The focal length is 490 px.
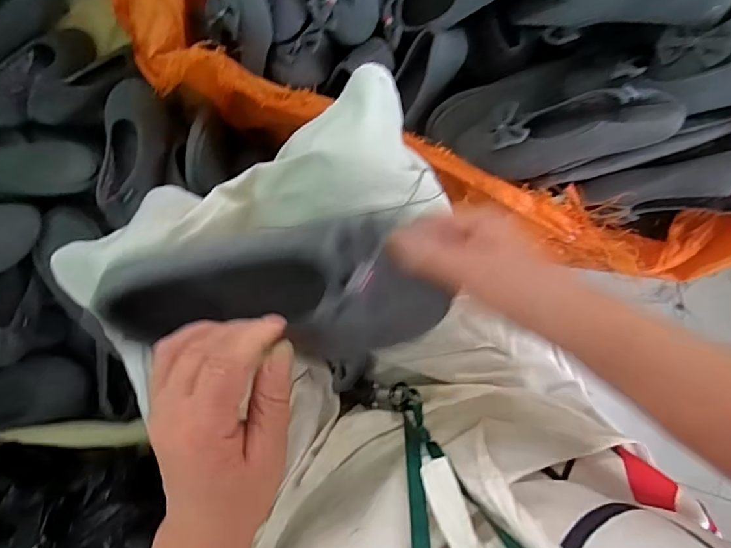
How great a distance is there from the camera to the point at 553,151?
0.58 meters

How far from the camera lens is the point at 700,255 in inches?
26.43

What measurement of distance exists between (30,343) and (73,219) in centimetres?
18.3

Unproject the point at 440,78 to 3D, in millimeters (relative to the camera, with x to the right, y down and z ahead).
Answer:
(100, -267, 662)

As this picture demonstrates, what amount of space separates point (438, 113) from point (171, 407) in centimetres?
53.4

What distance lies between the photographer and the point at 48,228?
2.192 feet

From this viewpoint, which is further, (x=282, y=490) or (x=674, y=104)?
(x=674, y=104)

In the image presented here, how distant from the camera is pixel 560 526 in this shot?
232 mm

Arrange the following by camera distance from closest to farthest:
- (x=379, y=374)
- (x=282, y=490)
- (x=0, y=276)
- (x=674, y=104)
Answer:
(x=282, y=490)
(x=379, y=374)
(x=674, y=104)
(x=0, y=276)

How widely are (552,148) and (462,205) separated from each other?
0.12 m

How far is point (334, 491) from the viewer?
0.35 meters

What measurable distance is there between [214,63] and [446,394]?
47.9 cm

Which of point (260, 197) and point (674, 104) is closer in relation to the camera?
point (260, 197)

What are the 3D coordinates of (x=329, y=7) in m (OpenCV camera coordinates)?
(-0.050, -0.363, 0.642)

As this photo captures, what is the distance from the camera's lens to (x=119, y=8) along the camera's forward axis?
703 mm

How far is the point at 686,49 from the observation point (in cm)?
58.6

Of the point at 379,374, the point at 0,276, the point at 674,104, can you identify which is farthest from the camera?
the point at 0,276

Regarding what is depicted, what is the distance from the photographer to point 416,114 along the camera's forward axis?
669 millimetres

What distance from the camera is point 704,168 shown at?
59.6 cm

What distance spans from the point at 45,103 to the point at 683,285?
1117 millimetres

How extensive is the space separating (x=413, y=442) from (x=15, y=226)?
0.63 meters

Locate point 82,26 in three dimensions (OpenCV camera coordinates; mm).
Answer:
(-505, -442, 814)
